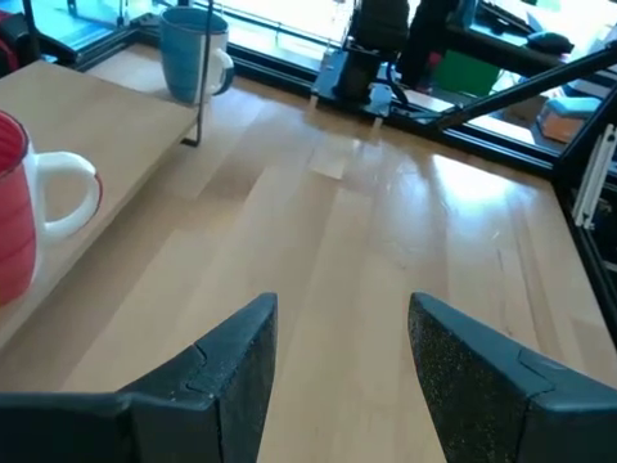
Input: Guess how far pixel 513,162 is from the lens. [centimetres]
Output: Roughly 68 cm.
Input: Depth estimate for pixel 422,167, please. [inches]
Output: It's roughly 24 in from the lens.
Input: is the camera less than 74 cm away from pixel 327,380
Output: yes
